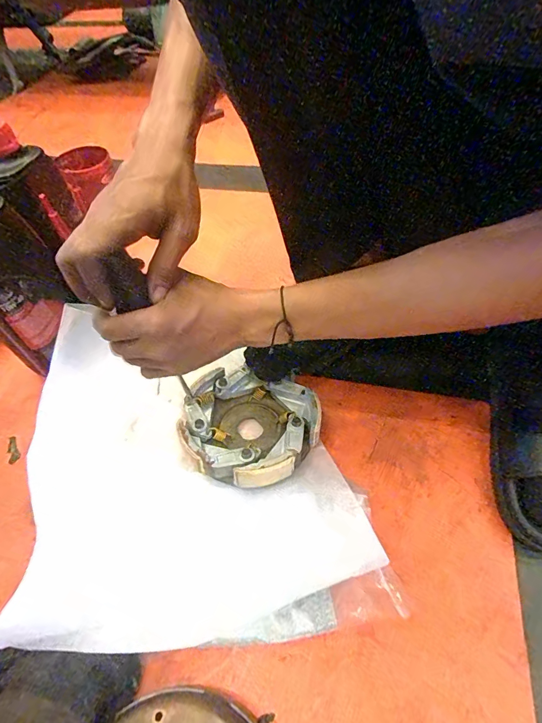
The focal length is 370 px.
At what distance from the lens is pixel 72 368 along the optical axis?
43.0 cm

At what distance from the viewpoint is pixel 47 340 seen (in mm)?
423

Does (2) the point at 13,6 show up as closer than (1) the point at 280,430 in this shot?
No

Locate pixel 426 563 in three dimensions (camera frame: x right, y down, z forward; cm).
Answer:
(13.7, 17.7, 32.7)

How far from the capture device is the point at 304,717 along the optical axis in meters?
0.27

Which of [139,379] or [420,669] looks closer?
[420,669]

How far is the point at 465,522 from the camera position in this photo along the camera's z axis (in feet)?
1.13

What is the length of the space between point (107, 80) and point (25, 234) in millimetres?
1055

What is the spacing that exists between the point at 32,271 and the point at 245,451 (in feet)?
0.96

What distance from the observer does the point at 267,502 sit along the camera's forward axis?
13.47 inches

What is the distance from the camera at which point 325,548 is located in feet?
0.97

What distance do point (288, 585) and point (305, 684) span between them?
0.241 ft

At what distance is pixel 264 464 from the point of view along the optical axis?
34.1 centimetres

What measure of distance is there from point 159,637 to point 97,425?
0.23 metres

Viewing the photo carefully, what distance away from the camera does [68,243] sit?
0.842 ft

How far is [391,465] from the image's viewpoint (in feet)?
1.24

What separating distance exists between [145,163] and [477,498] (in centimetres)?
40.9

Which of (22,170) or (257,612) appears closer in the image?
(257,612)

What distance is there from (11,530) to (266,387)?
29.6cm

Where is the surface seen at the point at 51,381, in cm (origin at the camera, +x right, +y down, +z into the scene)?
(-25.0, 2.2, 42.4)

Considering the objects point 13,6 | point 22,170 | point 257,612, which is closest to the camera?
point 257,612

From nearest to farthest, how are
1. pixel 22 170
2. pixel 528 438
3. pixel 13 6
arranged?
pixel 528 438 → pixel 22 170 → pixel 13 6

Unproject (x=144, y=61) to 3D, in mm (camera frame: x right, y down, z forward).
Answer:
(-418, -991, 1230)
